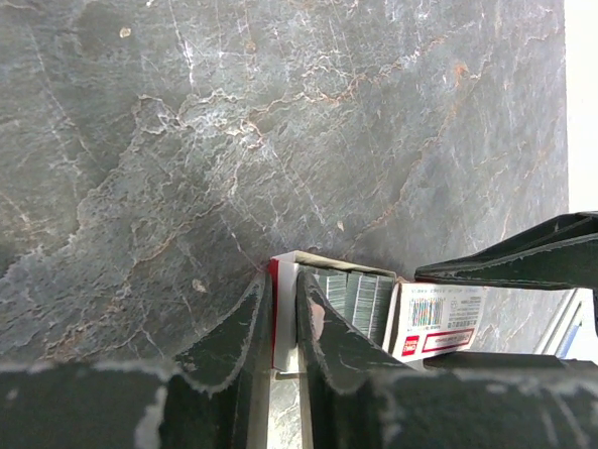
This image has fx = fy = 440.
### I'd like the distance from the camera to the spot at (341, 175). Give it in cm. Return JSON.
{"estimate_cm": 18.5}

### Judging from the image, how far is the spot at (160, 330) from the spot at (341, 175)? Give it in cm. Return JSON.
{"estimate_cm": 9.8}

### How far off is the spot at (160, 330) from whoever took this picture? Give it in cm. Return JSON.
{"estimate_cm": 12.6}

